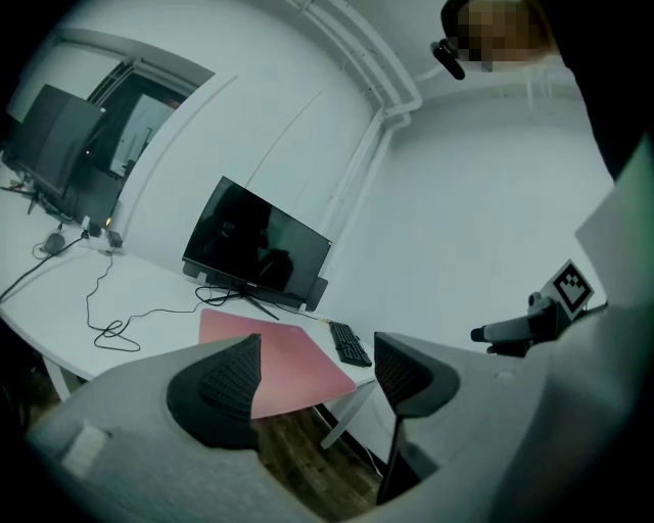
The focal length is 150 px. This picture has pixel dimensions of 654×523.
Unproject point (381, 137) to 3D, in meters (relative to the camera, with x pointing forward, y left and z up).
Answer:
(1.338, -0.596, 1.317)

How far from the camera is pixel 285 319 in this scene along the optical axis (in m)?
0.751

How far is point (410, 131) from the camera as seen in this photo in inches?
56.50

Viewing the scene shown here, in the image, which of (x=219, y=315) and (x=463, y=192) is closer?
(x=219, y=315)

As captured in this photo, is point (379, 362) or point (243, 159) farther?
point (243, 159)

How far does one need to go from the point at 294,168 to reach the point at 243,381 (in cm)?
107.4

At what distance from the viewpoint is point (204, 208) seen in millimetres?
497

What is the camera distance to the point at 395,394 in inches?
2.40

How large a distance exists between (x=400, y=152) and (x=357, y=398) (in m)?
2.253

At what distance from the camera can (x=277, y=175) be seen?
0.845m

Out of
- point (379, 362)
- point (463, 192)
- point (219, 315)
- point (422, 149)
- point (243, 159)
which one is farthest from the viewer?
point (422, 149)

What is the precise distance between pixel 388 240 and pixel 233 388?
128.8cm

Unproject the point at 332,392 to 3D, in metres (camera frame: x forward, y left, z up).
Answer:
(0.360, -0.019, -0.377)

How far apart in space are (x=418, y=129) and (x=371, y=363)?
2345 millimetres

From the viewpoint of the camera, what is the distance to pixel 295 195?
3.086 ft

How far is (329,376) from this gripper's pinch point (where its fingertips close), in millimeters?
458

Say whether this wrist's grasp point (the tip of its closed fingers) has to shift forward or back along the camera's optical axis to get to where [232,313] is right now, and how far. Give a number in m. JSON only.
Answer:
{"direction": "forward", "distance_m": 0.434}

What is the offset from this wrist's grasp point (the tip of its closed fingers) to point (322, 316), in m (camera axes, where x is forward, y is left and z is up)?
(0.983, 0.033, -0.357)

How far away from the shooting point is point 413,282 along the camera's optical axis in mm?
947

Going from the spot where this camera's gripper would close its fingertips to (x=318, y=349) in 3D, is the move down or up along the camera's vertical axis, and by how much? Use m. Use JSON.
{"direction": "down", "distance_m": 0.317}

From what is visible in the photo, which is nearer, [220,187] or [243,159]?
[220,187]

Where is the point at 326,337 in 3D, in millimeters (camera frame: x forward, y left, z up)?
(753, -4, -402)

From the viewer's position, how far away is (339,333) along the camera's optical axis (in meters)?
0.811

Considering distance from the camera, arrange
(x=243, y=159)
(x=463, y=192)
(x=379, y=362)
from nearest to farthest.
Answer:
(x=379, y=362) < (x=243, y=159) < (x=463, y=192)

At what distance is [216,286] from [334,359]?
2.091 ft

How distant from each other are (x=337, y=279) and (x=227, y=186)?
3.246 ft

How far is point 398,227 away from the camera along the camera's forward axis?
117.6 cm
